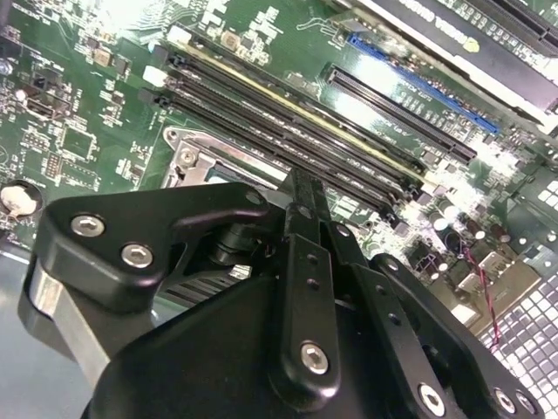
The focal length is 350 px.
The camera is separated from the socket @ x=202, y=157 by 18.9 cm.
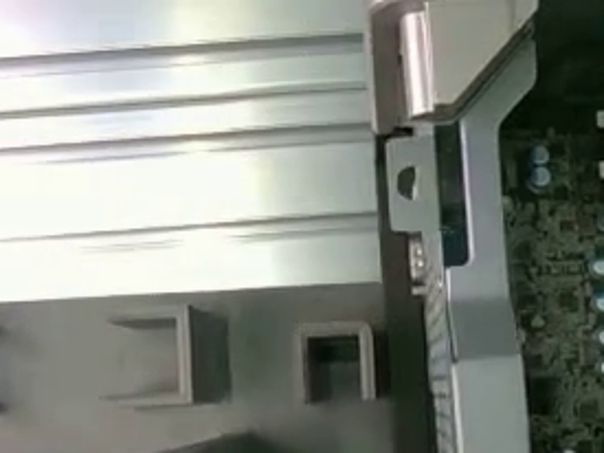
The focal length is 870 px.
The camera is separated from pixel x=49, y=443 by 37.1 cm.
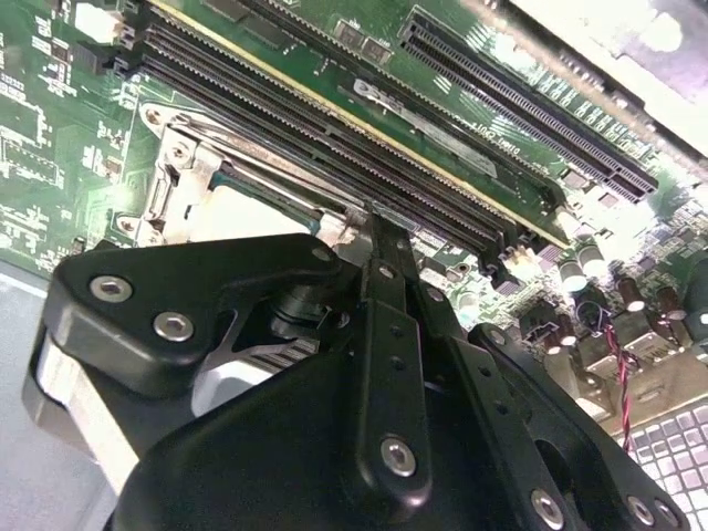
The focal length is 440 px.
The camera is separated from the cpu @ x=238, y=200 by 16.1 cm.
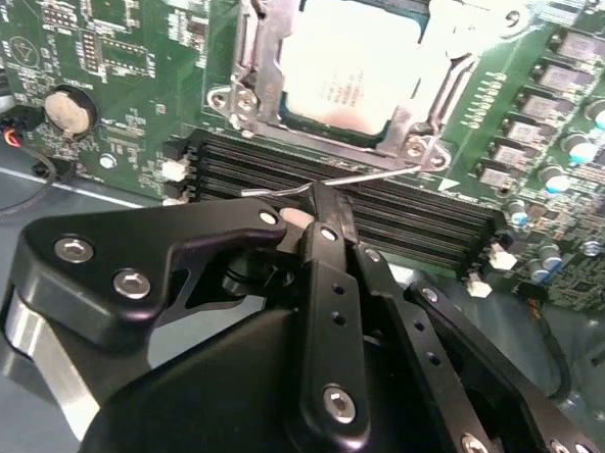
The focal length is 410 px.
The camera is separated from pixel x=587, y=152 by 15.0 cm.
